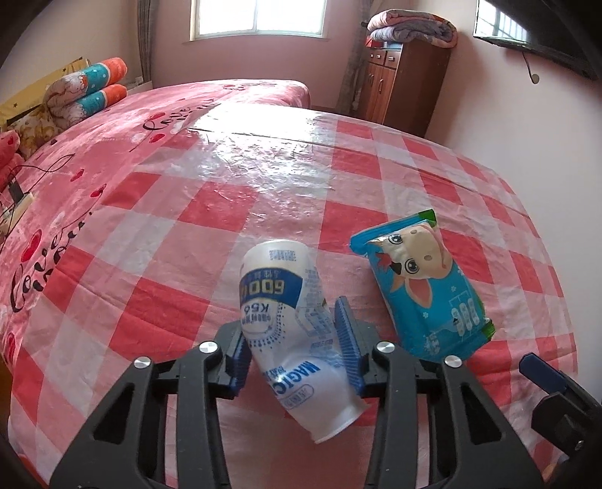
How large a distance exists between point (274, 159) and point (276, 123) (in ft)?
0.361

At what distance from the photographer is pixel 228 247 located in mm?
156

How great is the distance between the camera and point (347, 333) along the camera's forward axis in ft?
0.298

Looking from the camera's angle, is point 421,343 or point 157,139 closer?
point 421,343

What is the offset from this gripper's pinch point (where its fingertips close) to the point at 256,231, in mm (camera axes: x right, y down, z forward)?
(-30, -46, 37)

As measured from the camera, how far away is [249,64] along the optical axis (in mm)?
1791

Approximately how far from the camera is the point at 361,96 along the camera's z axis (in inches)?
69.02

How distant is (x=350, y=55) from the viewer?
63.60 inches

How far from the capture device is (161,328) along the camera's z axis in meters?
0.113

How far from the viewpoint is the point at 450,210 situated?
214 mm

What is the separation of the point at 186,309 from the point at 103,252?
9.8cm

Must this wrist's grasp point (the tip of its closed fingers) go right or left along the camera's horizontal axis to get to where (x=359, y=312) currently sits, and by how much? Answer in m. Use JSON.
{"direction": "right", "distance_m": 0.038}

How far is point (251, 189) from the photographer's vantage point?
0.651 ft

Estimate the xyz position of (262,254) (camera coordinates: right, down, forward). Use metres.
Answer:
(-0.015, 0.004, 0.101)

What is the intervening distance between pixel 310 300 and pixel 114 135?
0.880m

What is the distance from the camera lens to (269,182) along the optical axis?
8.14 inches

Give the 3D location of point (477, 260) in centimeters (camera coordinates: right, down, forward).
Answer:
(17.2, 1.4, 17.0)

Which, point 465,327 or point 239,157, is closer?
point 465,327

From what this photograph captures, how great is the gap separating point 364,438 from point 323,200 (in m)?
0.179

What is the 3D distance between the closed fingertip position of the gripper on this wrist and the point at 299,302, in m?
0.038

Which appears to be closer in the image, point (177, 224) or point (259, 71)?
point (177, 224)

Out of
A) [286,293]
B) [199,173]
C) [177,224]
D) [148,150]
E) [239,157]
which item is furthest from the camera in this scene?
[148,150]

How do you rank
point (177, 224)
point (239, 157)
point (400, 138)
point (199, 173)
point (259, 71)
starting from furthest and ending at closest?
point (259, 71) → point (400, 138) → point (239, 157) → point (199, 173) → point (177, 224)

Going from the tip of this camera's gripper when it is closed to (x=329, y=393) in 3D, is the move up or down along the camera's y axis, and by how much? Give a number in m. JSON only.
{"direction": "down", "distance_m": 0.023}

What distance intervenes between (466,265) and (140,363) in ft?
0.768

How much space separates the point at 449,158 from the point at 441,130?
3.458ft

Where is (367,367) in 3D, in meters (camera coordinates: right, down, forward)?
(0.026, 0.045, 0.074)
